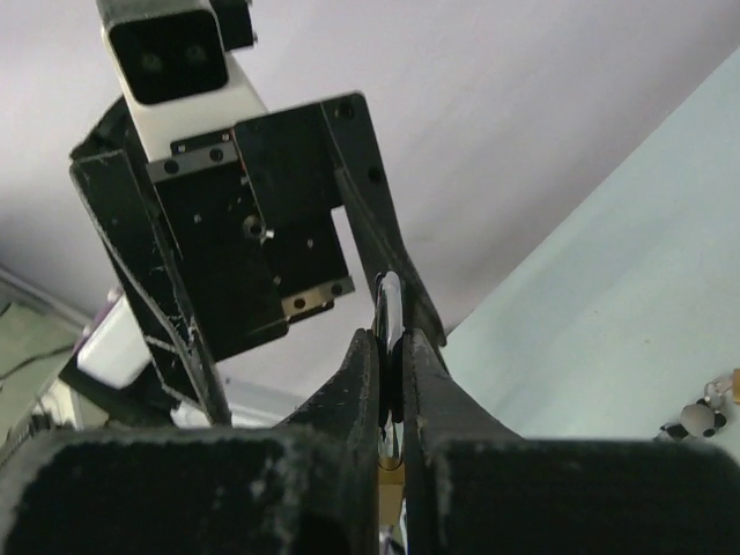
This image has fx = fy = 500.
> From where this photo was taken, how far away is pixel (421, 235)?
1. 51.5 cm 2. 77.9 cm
2. 77.9 cm
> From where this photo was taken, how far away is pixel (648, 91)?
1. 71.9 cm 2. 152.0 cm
1. 71.9 cm
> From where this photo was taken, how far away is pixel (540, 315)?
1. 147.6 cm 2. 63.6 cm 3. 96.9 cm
2. 63.6 cm
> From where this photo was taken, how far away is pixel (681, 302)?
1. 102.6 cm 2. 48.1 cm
2. 48.1 cm
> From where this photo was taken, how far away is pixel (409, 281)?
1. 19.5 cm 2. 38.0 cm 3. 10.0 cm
1. 19.5 cm
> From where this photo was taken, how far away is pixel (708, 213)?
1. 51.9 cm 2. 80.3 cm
1. 51.9 cm
